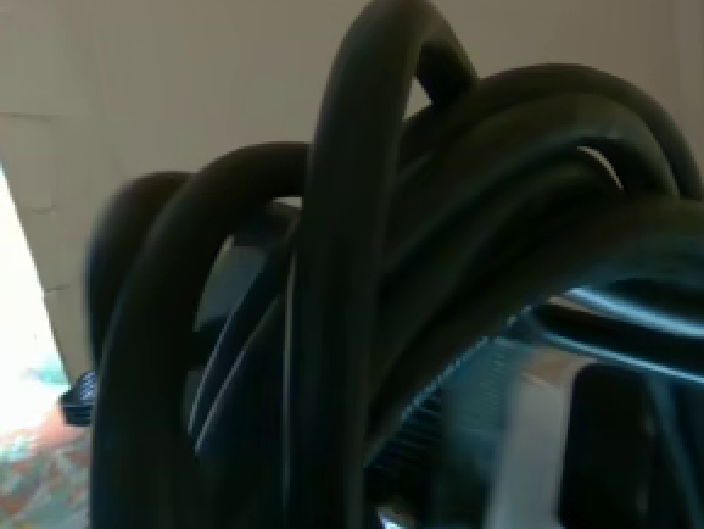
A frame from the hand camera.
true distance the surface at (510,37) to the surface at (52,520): 248.0 cm
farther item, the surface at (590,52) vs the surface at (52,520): the surface at (52,520)
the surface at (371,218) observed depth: 8.0 cm
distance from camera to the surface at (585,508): 18.6 cm
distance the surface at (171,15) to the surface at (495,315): 79.8 cm
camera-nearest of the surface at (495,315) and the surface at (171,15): the surface at (495,315)
